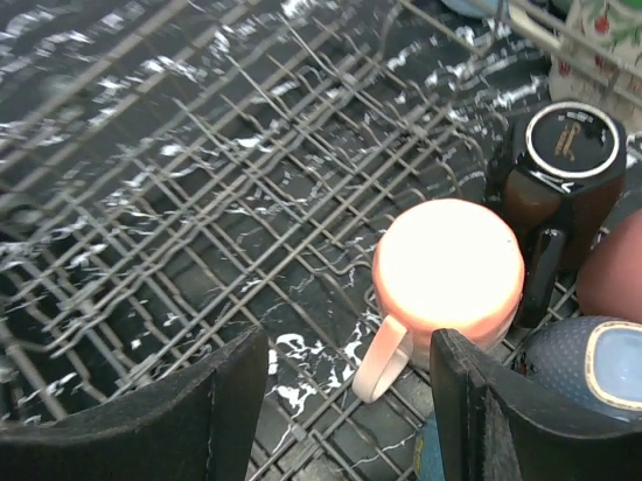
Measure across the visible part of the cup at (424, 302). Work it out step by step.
True size ≈ 7.4 cm
Opposite edges: (376, 295), (512, 317)
Apparent size = √((512 - 376)² + (317 - 295)²) = 138 px
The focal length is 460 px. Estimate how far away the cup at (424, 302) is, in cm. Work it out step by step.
Distance from the camera = focal length × true size / apparent size = 460 × 7.4 / 138 = 24.7 cm
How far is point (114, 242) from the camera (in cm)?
38.4
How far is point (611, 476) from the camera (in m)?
0.05
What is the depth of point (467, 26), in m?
0.42
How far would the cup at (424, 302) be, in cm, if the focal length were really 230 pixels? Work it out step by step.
Distance from the camera = focal length × true size / apparent size = 230 × 7.4 / 138 = 12.3 cm
